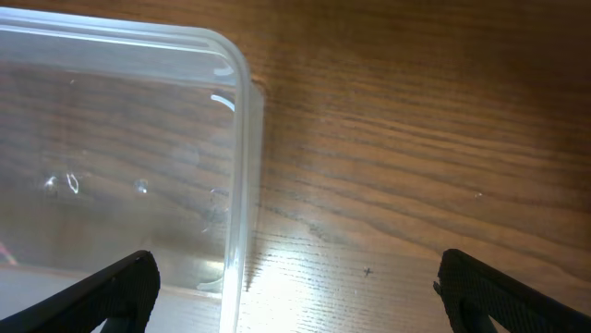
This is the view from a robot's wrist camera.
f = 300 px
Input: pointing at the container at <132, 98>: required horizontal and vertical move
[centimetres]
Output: left by 11.8, up by 2.5
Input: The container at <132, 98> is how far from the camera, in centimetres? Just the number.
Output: 21.7
